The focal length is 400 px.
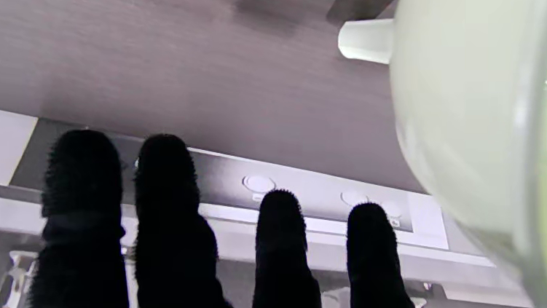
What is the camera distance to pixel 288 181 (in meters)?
0.385

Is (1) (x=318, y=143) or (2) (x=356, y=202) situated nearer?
(1) (x=318, y=143)

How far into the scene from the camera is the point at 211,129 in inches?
12.13

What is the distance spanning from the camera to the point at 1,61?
0.766 feet

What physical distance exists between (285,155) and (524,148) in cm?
29.9

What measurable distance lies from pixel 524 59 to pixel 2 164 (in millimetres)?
352

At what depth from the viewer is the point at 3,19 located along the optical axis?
0.187m

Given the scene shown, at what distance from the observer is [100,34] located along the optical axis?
0.192 m

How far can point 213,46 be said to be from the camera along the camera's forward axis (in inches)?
7.56

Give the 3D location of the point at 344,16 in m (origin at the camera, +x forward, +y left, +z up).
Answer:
(0.160, -0.028, 0.056)

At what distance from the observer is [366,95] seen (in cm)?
22.3

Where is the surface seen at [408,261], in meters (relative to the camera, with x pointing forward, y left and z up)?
(0.390, -0.130, -0.103)

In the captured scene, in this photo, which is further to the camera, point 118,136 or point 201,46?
point 118,136

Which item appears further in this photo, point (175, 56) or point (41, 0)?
point (175, 56)

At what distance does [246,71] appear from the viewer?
213 millimetres

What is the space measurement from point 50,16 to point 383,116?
7.49 inches

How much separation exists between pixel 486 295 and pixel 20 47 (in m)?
0.444

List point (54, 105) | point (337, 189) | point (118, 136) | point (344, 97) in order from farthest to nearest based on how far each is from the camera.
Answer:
point (337, 189) > point (118, 136) > point (54, 105) > point (344, 97)

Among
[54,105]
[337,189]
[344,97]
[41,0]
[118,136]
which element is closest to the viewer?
[41,0]

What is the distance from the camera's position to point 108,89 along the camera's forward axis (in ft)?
0.844

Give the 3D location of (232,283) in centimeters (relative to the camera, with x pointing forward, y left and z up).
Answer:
(33.6, 3.4, -10.8)

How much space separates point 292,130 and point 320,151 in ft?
0.147

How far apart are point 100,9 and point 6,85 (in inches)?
5.72
